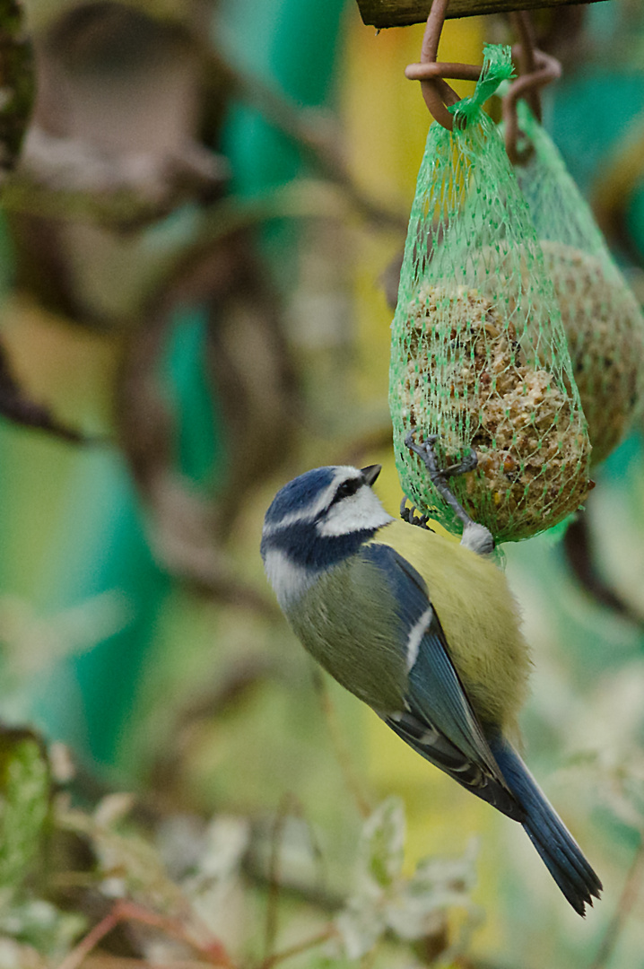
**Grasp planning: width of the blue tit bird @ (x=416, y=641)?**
1.7 inches

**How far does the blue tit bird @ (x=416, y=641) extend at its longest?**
4.5 inches

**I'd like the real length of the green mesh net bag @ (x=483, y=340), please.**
4.1 inches

